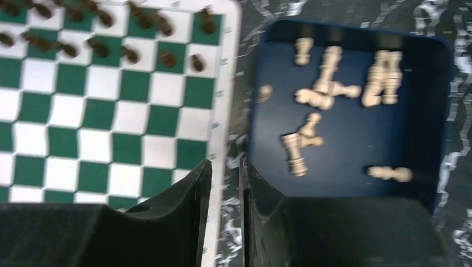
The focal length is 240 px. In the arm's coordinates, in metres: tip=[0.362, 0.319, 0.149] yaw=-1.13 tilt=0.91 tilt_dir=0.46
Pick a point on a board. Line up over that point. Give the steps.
Board: pixel (113, 123)
Spot straight below the gripper: (230, 154)
Offset right in the image: about -0.132 m
Offset up in the image: about 0.036 m
Image right, in the arm's axes = (cos(yaw), sin(yaw)) = (cos(-1.13), sin(-1.13)) = (0.427, -0.904)
Image up, in the arm's axes = (-sin(yaw), cos(yaw)) = (0.904, 0.427)
Move = offset right * image right + offset up * image up = -0.132 * (0.427, -0.904) + 0.036 * (0.904, 0.427) = (-0.024, 0.135) m
New position = tip + move = (0.362, 0.319) + (-0.024, 0.135) = (0.338, 0.454) m
Distance to move = sqrt((-0.024)^2 + 0.135^2) = 0.137 m
Already lined up (within 0.02 m)? 0.137 >= 0.02, so no
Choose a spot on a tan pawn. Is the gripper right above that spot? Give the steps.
Tan pawn: pixel (290, 139)
Spot straight below the gripper: (230, 154)
Offset right in the image: about 0.067 m
Offset up in the image: about 0.017 m
Image right, in the arm's axes = (cos(yaw), sin(yaw)) = (cos(-1.13), sin(-1.13)) = (0.427, -0.904)
Image up, in the arm's axes = (-sin(yaw), cos(yaw)) = (0.904, 0.427)
Move = offset right * image right + offset up * image up = 0.067 * (0.427, -0.904) + 0.017 * (0.904, 0.427) = (0.044, -0.053) m
New position = tip + move = (0.362, 0.319) + (0.044, -0.053) = (0.406, 0.266) m
Distance to move = sqrt(0.044^2 + (-0.053)^2) = 0.069 m
Lined up (within 0.02 m)? 0.069 >= 0.02, so no
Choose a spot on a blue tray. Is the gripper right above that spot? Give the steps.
Blue tray: pixel (384, 134)
Spot straight below the gripper: (230, 154)
Offset right in the image: about 0.181 m
Offset up in the image: about 0.022 m
Image right, in the arm's axes = (cos(yaw), sin(yaw)) = (cos(-1.13), sin(-1.13)) = (0.427, -0.904)
Image up, in the arm's axes = (-sin(yaw), cos(yaw)) = (0.904, 0.427)
Move = offset right * image right + offset up * image up = 0.181 * (0.427, -0.904) + 0.022 * (0.904, 0.427) = (0.097, -0.154) m
New position = tip + move = (0.362, 0.319) + (0.097, -0.154) = (0.459, 0.165) m
Distance to move = sqrt(0.097^2 + (-0.154)^2) = 0.182 m
Lined up (within 0.02 m)? 0.182 >= 0.02, so no
